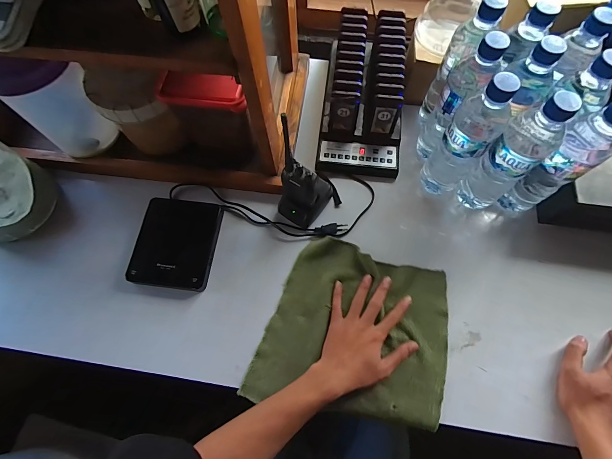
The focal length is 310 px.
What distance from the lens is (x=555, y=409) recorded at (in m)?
0.433

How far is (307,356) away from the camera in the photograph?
458mm

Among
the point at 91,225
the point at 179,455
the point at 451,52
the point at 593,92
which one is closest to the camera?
the point at 179,455

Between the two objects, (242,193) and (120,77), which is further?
(242,193)

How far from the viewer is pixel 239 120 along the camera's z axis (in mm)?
475

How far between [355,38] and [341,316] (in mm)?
479

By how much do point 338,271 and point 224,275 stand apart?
0.601 feet

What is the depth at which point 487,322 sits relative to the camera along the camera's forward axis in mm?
482

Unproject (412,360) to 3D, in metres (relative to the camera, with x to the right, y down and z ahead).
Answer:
(0.155, 0.190, 0.459)

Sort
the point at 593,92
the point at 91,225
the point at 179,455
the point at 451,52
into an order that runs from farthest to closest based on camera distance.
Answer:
the point at 91,225 → the point at 451,52 → the point at 593,92 → the point at 179,455

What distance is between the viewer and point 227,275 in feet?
1.671

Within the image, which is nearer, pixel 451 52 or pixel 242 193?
pixel 451 52

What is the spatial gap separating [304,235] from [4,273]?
0.490 meters

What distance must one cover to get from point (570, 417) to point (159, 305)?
1.953 feet

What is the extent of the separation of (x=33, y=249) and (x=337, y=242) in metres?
0.503

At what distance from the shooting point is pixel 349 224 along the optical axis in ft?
1.758

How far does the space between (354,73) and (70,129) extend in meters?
0.487

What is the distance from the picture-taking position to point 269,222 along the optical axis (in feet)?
1.763

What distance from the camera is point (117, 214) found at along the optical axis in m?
0.521

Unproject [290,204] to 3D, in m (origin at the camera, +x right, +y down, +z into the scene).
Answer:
(-0.026, -0.040, 0.514)

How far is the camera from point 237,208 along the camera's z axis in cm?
55.5

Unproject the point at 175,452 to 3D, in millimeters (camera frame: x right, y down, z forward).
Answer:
(-131, 223, 315)
